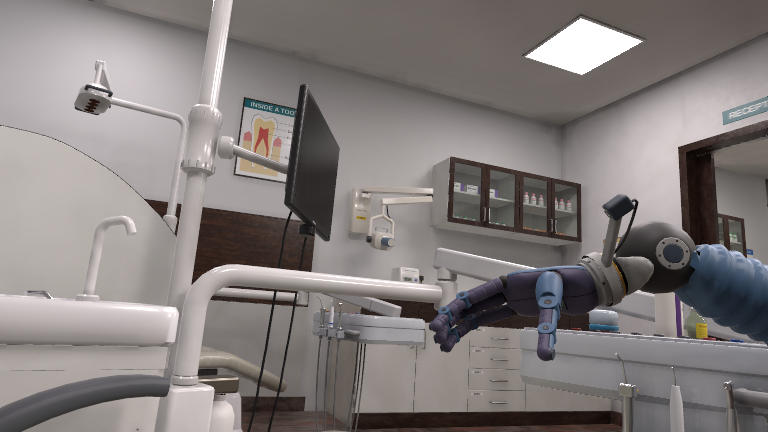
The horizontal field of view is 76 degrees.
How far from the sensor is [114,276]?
124.8 cm

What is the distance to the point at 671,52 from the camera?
3.586 m

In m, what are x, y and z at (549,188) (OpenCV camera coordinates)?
(1.489, -0.247, 4.413)

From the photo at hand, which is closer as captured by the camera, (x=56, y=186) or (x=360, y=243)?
(x=56, y=186)

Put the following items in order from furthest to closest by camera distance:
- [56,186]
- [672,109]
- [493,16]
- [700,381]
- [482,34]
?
[672,109]
[482,34]
[493,16]
[56,186]
[700,381]

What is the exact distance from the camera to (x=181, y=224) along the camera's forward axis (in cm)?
122.4

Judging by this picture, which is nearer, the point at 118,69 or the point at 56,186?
the point at 56,186

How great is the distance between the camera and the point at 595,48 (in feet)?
11.708

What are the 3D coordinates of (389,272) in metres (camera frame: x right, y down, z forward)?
(0.045, 0.464, 4.026)

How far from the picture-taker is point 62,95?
10.835 feet

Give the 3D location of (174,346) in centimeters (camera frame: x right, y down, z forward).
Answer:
(-49.9, 31.1, 116.9)

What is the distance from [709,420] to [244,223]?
128.50 inches

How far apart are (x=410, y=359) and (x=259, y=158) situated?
2346 millimetres

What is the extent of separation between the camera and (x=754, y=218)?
602.4cm

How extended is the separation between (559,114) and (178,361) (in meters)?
4.454

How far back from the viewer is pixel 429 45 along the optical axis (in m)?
3.721

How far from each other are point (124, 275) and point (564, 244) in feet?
13.579

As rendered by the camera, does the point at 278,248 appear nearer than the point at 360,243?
Yes

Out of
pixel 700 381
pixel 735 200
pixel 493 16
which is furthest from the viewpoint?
pixel 735 200

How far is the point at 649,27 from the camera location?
3.312m

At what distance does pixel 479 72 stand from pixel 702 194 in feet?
6.337

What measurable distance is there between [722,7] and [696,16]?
0.142 metres

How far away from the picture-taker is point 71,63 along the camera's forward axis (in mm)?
3354
